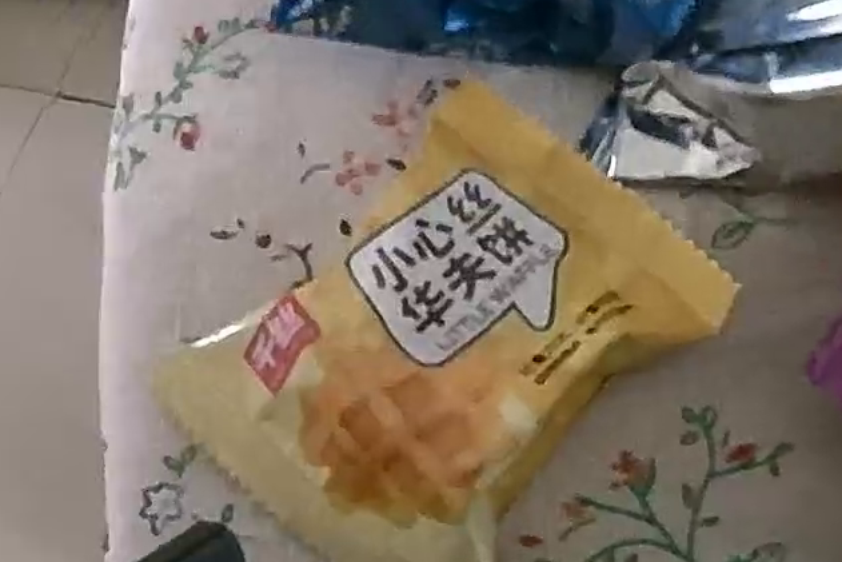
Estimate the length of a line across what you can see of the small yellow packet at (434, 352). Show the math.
Physical size ~ 8.2 cm
Edges: (284, 522), (595, 171)
Size in pixels = sqrt((595 - 284)**2 + (522 - 171)**2) = 469 px
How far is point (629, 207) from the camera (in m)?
0.173
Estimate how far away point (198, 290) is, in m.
0.187
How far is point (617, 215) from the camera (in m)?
0.174
